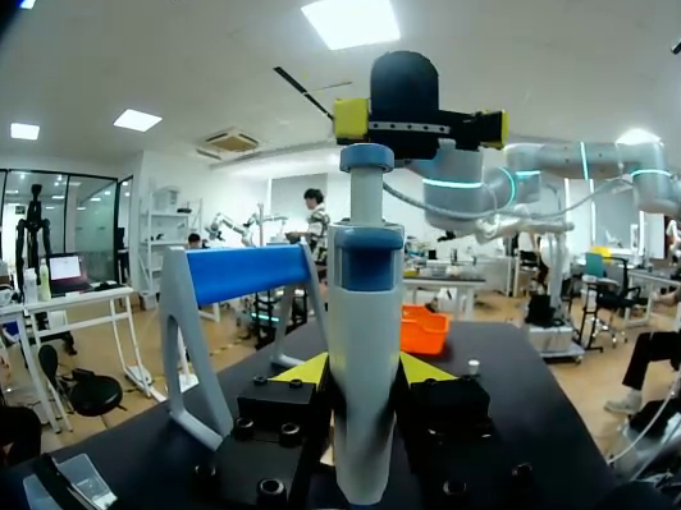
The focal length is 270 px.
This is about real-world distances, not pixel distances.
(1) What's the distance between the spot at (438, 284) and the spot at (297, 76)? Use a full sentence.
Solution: distance from the spot at (438, 284) to the spot at (297, 76) is roughly 232 cm
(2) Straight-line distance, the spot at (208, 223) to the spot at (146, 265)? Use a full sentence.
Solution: Measured point to point, the spot at (208, 223) and the spot at (146, 265) are 165 cm apart.
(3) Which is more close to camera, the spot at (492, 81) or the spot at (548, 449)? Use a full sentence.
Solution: Out of the spot at (492, 81) and the spot at (548, 449), closest to the camera is the spot at (548, 449).
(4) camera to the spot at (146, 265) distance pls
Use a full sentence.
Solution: The estimated depth of the spot at (146, 265) from the camera is 372 cm.
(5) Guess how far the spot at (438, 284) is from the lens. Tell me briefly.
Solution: The depth of the spot at (438, 284) is 183 cm.
